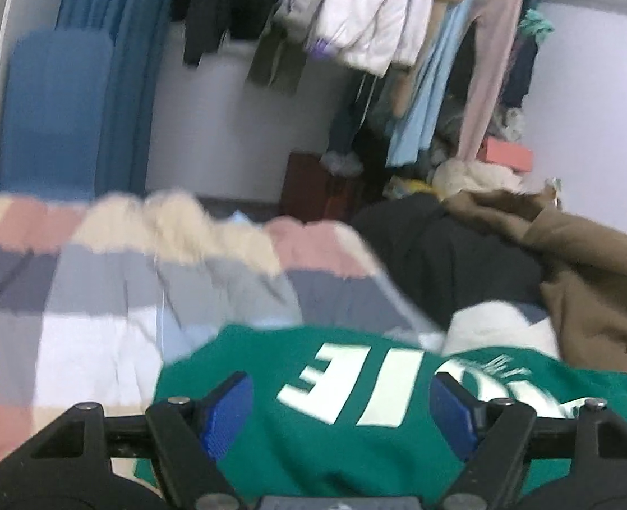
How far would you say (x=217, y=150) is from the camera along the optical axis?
2.38m

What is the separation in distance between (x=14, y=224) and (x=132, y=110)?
57.65 inches

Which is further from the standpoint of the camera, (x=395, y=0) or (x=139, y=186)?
(x=139, y=186)

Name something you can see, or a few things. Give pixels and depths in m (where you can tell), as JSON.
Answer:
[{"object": "green sweatshirt", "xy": [343, 424]}, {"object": "checked bedspread", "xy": [35, 290], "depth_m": 0.534}, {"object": "blue curtain", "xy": [119, 71], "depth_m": 1.786}]

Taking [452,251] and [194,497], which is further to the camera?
[452,251]

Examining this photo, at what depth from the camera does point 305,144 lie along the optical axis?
2544 mm

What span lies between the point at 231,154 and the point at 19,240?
188.2 centimetres

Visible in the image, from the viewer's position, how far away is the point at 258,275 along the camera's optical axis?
68.5 cm

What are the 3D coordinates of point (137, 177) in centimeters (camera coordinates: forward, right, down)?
(213.9, -96.9, -43.3)

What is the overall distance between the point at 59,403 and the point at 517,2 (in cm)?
189.6

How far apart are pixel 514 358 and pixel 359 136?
1958 mm

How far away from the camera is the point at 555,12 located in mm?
1741

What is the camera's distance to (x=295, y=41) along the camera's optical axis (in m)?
1.65

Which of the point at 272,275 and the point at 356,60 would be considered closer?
the point at 272,275

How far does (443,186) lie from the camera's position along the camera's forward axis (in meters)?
1.90

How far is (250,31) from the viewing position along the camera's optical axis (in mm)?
1293

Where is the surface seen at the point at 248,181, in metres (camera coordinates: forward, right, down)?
(2.551, -0.406, -0.459)

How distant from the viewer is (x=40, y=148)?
1.17 meters
